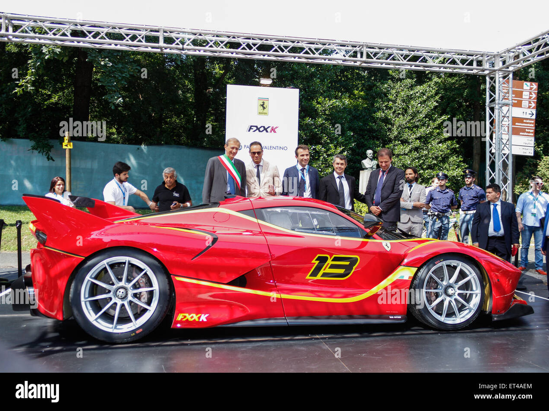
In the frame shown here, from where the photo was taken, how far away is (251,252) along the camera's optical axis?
3.91 metres

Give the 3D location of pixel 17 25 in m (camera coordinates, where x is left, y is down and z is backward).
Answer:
(4.82, -3.38, -8.45)

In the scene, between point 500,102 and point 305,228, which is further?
point 500,102

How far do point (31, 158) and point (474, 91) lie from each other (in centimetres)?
2041

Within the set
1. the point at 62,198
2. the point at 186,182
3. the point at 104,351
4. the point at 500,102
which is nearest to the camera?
the point at 104,351

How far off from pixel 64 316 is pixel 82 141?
1453cm

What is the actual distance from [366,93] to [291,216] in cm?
1876

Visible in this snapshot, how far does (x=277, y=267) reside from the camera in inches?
155

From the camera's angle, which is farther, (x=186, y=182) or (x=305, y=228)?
(x=186, y=182)

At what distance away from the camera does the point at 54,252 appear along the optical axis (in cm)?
374

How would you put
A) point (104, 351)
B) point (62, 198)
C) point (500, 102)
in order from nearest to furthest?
point (104, 351), point (62, 198), point (500, 102)

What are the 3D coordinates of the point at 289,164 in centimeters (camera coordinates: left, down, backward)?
(-39, -105, -1167)

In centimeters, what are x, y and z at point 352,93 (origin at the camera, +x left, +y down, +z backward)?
(-390, -559, -2260)

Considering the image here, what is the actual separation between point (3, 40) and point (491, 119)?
10.2 m

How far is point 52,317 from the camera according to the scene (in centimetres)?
376

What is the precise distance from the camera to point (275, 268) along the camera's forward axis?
392 cm

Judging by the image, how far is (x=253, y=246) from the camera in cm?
394

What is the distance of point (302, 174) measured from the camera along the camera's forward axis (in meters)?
6.55

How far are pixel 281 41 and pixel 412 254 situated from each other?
6674mm

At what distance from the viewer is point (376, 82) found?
2180 centimetres

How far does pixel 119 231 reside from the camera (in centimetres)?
383

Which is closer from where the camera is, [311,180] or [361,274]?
[361,274]

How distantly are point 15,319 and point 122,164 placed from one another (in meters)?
2.30
